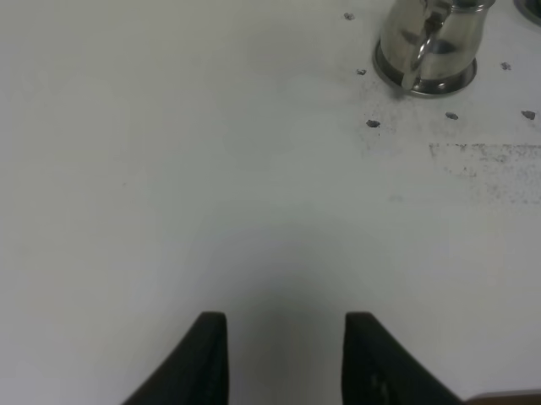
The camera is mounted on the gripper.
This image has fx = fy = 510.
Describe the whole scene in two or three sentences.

A mostly empty, pale grey surface fills the view, with a shiny metal vessel with a handle near the top right and part of another dark, rounded object cut off in the corner. Several small dark bits lie around the vessel, and a speckled patch is on the surface below it. Two black gripper fingers reach in from the bottom edge.

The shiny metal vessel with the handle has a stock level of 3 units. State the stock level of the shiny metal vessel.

3 units

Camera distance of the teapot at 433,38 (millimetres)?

Somewhere near 404 mm.

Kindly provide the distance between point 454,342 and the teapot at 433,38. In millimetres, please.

It's about 230 mm.

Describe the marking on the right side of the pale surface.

It is a roughly rectangular patch of dark specks with a thin dark line along its top edge.

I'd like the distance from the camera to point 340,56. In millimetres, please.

488 mm or so.

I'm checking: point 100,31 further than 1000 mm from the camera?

Nope.

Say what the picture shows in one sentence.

The picture shows a pale tabletop with a shiny metal vessel and small dark bits near the top right, and two black gripper fingers at the bottom.

